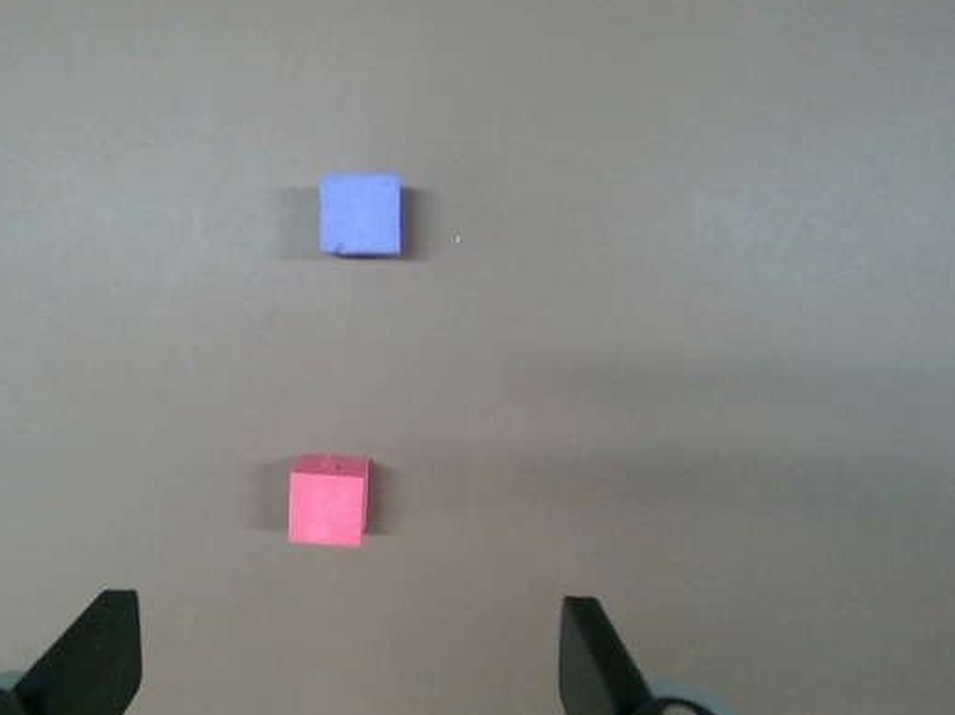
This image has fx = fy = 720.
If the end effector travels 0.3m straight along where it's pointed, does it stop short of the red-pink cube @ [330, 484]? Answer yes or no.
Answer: Yes.
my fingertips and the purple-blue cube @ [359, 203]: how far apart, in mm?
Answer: That's about 433mm.
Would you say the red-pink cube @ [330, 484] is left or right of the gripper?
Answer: Left, no doubt.
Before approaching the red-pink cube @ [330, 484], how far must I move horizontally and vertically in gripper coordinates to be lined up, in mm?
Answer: Shift 43mm left and 68mm down.
